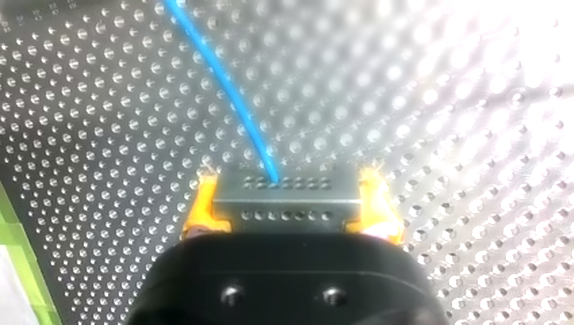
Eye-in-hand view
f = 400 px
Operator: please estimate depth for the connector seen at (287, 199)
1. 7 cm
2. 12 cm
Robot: 2
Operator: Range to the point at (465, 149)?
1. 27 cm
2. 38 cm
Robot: 1
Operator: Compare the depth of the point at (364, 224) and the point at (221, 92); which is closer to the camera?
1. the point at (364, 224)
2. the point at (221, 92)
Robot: 1
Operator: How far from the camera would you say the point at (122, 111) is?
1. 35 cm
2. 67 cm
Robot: 1
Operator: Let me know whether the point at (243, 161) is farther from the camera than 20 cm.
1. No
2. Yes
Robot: 2
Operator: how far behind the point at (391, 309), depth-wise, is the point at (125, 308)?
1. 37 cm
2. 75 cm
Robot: 1
